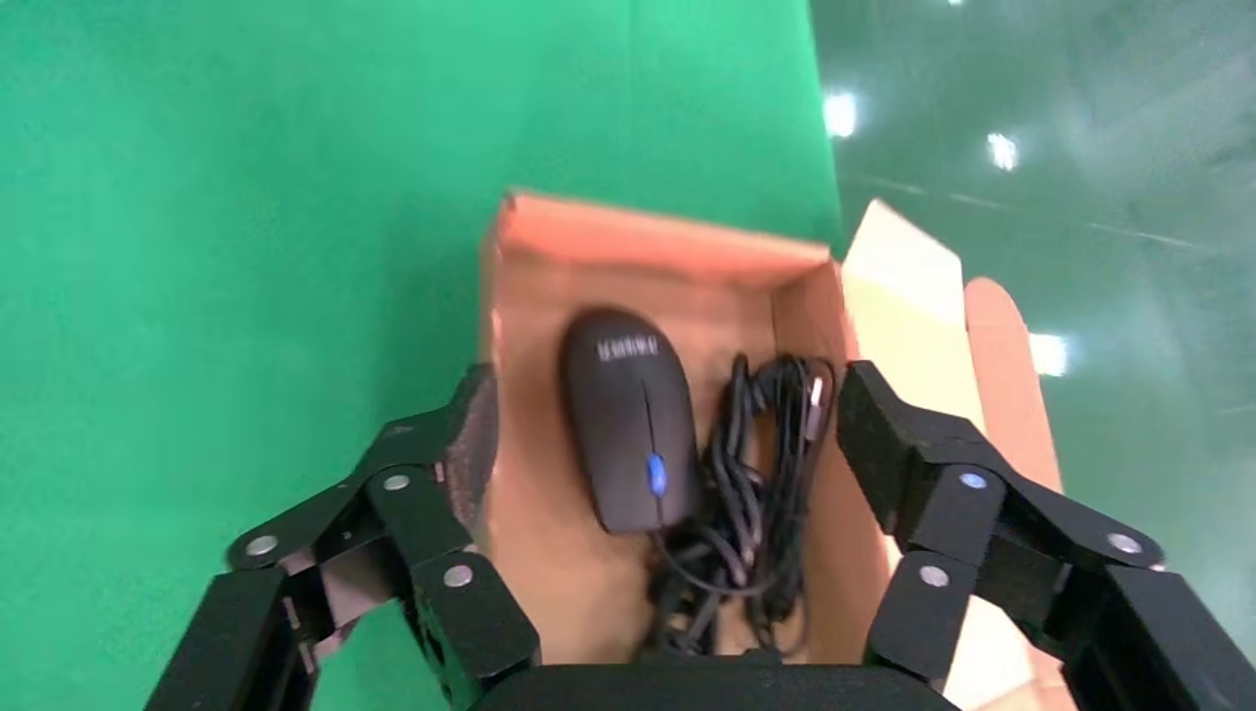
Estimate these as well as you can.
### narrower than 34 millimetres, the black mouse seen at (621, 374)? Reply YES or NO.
NO

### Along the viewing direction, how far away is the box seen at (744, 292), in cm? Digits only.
36

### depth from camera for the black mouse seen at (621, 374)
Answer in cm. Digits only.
29

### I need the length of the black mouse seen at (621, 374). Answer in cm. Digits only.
10

